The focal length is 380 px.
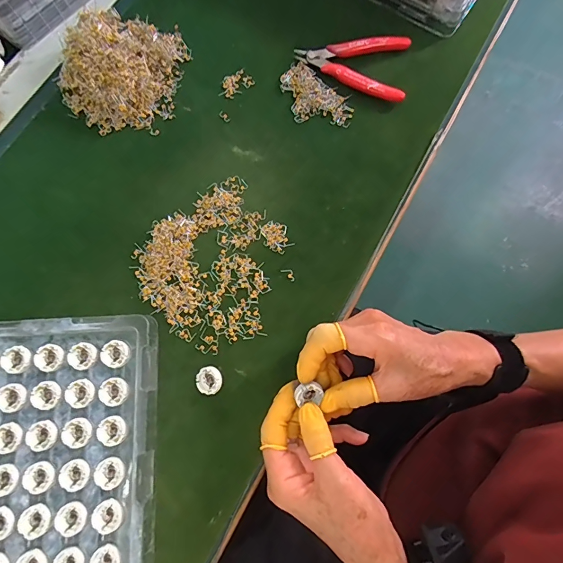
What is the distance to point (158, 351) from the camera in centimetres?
33.7

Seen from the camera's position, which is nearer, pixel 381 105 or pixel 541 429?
pixel 541 429

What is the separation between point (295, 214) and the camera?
0.373 m

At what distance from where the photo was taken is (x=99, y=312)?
0.344 metres

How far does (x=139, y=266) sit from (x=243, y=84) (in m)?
0.224

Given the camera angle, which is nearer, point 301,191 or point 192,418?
point 192,418

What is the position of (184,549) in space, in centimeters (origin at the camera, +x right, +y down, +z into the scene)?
(-7.7, 21.3, 30.2)

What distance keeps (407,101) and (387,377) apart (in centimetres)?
29.2

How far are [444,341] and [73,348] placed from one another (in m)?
0.310

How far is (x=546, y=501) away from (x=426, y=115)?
1.164 feet

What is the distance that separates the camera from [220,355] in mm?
339

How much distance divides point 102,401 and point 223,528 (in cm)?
14.3

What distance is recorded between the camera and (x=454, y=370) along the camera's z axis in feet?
0.965

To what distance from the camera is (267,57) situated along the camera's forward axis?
0.417 metres

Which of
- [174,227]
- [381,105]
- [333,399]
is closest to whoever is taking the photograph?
[333,399]

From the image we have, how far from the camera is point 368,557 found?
254mm

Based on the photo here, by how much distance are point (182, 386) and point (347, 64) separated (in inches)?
14.64

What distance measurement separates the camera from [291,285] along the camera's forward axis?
355 mm

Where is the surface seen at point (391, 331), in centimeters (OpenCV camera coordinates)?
(8.2, 3.7, 28.0)

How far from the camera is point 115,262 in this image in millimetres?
358

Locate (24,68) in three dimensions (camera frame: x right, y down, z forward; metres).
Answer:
(-0.280, -0.232, 0.412)

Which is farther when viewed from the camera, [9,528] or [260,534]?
[260,534]

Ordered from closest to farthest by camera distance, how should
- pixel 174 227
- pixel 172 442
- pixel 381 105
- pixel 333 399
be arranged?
1. pixel 333 399
2. pixel 172 442
3. pixel 174 227
4. pixel 381 105
